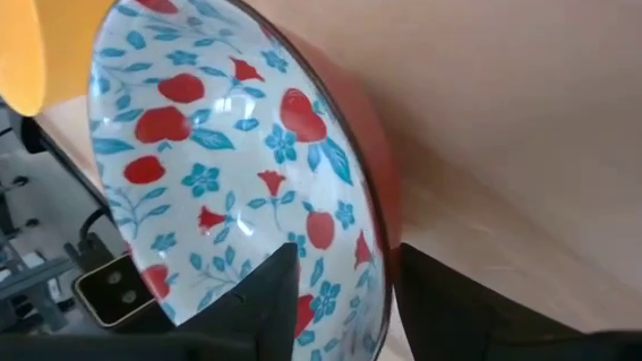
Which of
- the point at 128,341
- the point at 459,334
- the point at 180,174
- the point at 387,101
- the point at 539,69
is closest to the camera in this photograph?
the point at 128,341

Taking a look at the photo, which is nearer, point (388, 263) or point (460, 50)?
point (388, 263)

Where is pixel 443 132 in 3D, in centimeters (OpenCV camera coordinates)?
(3.7, -1.4, 11.1)

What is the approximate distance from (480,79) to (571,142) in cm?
2.7

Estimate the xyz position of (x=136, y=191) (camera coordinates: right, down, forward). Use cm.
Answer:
(-7.3, 0.4, 14.2)

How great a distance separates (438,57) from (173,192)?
0.11 metres

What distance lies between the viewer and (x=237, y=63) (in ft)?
0.39

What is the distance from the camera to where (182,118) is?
5.40 inches

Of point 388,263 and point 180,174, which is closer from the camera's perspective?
point 388,263

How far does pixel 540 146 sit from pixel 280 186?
0.09 meters

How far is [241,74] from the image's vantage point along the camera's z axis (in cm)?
12.4

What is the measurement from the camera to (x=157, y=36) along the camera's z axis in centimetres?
10.2

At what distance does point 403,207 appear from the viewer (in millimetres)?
128

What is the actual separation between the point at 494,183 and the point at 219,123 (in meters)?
0.10

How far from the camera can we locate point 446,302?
0.07 metres

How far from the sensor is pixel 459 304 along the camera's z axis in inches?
2.65

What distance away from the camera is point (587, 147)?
0.09m

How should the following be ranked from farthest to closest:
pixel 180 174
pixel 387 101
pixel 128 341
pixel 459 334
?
pixel 180 174
pixel 387 101
pixel 459 334
pixel 128 341

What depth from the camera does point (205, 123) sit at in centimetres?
14.0

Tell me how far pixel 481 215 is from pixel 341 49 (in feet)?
0.23

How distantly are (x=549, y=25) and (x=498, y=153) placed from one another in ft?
0.11

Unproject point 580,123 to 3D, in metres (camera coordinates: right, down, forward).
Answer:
(0.063, -0.014, 0.090)

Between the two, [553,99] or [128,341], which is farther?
[553,99]
